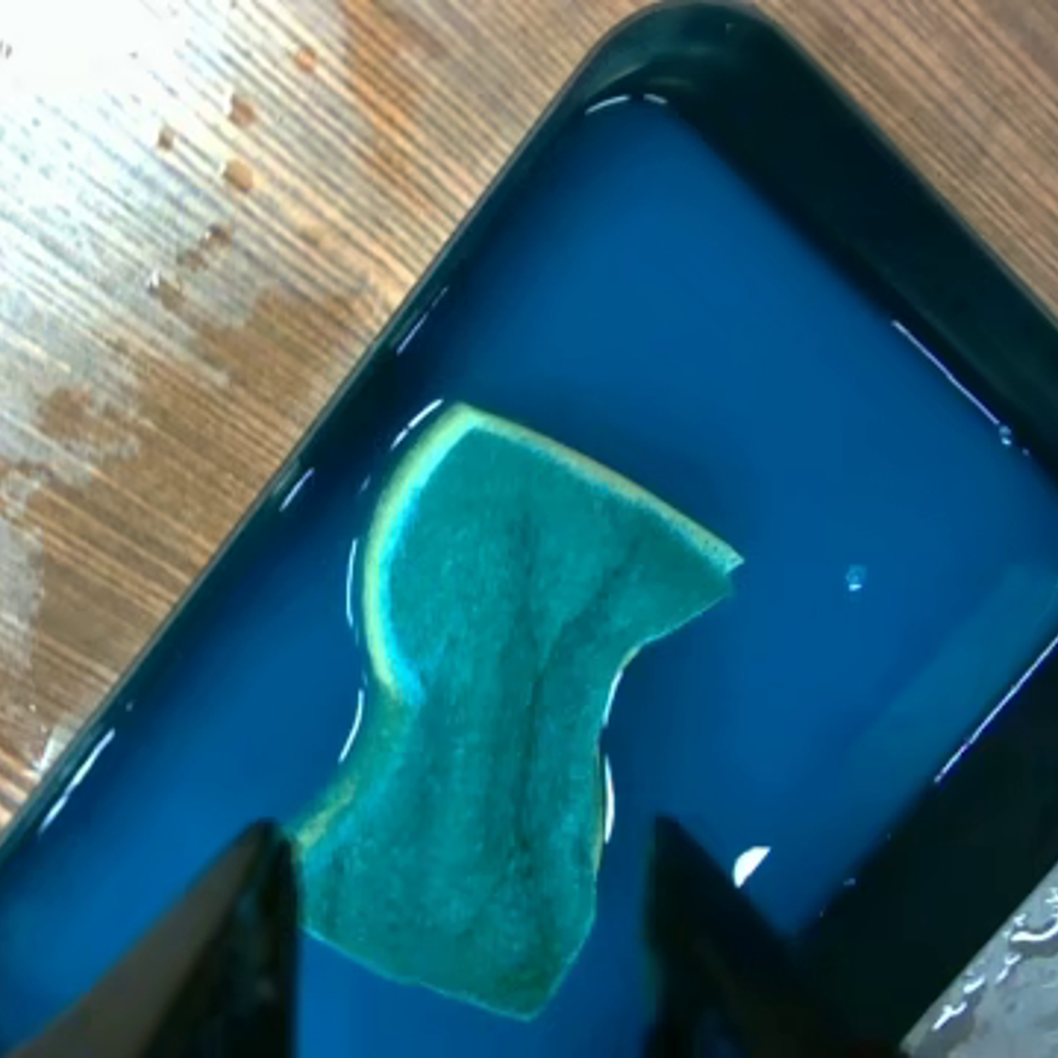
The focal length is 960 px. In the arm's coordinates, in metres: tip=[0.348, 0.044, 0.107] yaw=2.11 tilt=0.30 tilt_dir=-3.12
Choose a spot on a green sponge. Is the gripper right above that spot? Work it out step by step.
Green sponge: pixel (536, 568)
Spot straight below the gripper: (389, 612)
Gap right in the picture ≈ 0.028 m
Gap up in the picture ≈ 0.009 m
Picture right, in the arm's axes = (cos(yaw), sin(yaw)) = (cos(2.11), sin(2.11)) = (-0.513, 0.858)
Picture up, in the arm's axes = (-sin(yaw), cos(yaw)) = (-0.858, -0.513)
Move = gap right × picture right + gap up × picture up = 0.028 × (-0.513, 0.858) + 0.009 × (-0.858, -0.513) = (-0.022, 0.019) m
Goal = tip + move = (0.348, 0.044) + (-0.022, 0.019) = (0.326, 0.063) m
Length of the move = √((-0.022)² + 0.019²) = 0.029 m
Lined up (within 0.02 m)? 0.029 ≥ 0.02, so no
